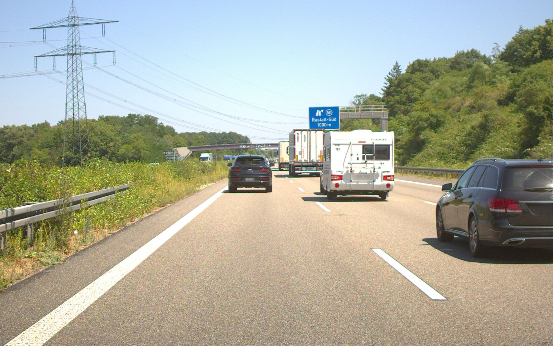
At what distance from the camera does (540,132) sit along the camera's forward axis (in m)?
63.9

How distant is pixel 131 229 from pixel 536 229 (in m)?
10.5

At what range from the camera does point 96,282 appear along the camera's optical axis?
12098 mm

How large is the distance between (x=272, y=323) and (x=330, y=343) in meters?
1.26

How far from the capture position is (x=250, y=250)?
16260mm

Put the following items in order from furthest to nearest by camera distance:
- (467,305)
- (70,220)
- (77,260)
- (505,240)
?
1. (70,220)
2. (77,260)
3. (505,240)
4. (467,305)

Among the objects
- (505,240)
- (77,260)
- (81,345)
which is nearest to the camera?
(81,345)

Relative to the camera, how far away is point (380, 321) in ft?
30.4

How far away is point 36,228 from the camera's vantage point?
17.6m

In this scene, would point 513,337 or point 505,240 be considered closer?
point 513,337

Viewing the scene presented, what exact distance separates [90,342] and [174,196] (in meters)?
23.9

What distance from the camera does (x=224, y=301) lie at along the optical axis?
34.4 ft

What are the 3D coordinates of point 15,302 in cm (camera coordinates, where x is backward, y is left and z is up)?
(-1046, 275, -140)

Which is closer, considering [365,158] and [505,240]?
[505,240]

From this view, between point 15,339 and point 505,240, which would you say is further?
point 505,240

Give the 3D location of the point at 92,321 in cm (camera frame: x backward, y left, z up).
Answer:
(-926, 171, -142)

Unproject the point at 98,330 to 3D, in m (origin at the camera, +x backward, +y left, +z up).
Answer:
(-8.84, 1.57, -1.43)

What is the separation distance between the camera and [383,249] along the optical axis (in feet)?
53.5

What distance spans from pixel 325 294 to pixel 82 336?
11.2ft

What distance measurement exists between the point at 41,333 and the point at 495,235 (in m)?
7.51

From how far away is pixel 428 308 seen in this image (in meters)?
10.0

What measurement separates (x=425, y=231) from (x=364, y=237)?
6.30ft

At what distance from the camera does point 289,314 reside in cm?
974
